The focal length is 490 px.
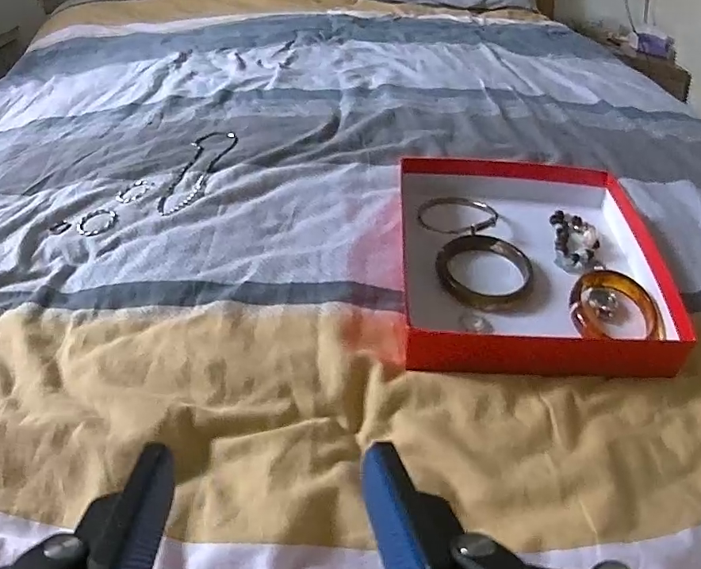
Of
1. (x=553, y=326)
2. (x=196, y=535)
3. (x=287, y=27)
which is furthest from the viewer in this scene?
(x=287, y=27)

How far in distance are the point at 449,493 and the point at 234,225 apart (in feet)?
0.931

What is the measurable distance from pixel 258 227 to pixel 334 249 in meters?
0.073

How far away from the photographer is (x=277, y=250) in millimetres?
385

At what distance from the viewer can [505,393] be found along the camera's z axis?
28.1 centimetres

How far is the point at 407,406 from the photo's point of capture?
0.277 meters

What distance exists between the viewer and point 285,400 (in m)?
0.277

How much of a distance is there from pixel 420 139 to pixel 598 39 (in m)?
1.618

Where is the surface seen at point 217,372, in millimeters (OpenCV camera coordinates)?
(-81, 54, 286)

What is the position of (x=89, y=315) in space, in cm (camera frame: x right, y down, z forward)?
(-19.6, 2.1, 32.9)

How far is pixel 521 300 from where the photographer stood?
34.3 cm

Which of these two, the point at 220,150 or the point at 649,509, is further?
the point at 220,150

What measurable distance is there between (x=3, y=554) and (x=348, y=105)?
618mm

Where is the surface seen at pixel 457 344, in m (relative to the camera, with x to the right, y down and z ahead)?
(0.063, 0.034, 0.279)

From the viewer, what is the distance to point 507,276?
14.27 inches

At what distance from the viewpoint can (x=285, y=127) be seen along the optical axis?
571mm

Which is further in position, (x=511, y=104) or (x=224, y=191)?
(x=511, y=104)

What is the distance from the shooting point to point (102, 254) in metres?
0.383

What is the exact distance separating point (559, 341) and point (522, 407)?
0.045 meters

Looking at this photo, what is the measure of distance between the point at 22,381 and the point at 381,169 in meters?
0.376

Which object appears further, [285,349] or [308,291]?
[308,291]

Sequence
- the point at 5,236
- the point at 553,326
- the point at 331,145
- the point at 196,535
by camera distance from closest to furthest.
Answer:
the point at 196,535 < the point at 553,326 < the point at 5,236 < the point at 331,145

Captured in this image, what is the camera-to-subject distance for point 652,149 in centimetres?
54.8
